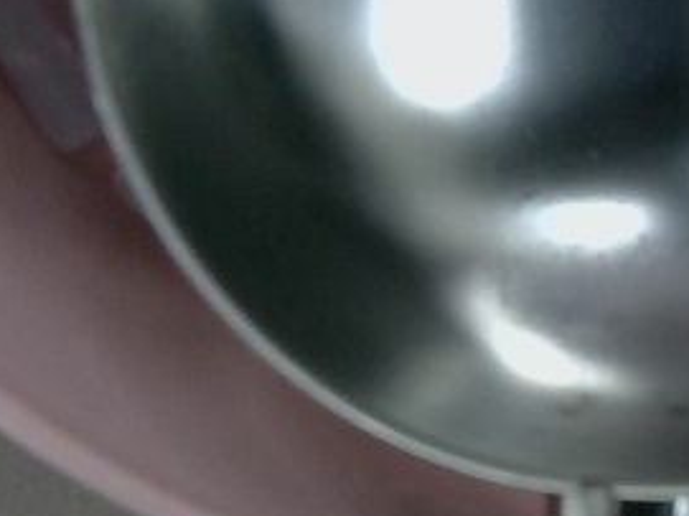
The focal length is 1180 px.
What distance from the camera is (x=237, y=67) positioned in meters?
0.11

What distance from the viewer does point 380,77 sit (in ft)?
0.38

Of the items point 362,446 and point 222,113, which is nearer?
point 222,113

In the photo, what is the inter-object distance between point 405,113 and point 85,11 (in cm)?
3.0

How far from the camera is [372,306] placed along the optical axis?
0.367 ft

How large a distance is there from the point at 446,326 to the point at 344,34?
29mm

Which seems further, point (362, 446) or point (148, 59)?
point (362, 446)

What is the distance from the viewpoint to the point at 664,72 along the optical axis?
11.2 cm

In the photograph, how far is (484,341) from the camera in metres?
0.11

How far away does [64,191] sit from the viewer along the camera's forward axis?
146mm

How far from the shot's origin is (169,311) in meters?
0.14

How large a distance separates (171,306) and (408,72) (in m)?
0.04

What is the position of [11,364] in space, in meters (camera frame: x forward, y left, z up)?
(0.120, 0.032, -0.011)

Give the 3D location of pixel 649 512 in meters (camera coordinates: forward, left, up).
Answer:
(0.103, -0.027, -0.023)

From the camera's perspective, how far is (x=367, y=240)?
114 mm

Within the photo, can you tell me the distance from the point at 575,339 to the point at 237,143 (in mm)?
37

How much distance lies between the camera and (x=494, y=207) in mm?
114

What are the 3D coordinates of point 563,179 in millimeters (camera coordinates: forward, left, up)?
(114, -21, 8)

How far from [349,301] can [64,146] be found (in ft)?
0.18

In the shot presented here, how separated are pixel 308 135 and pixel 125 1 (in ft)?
0.07
